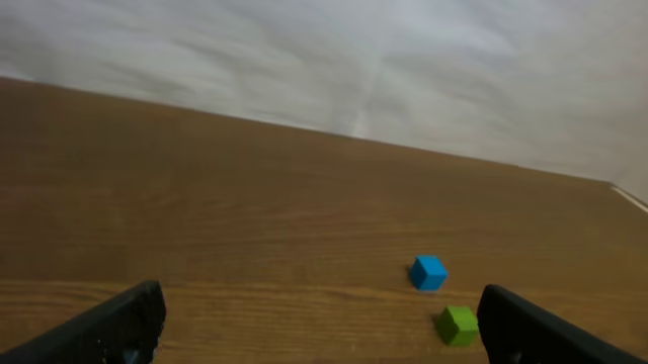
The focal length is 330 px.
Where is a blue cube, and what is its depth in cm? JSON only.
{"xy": [428, 273], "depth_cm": 34.9}
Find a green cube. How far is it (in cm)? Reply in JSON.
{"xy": [458, 328], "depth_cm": 29.8}
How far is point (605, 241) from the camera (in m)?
0.587
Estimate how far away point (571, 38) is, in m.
0.629
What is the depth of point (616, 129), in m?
0.780
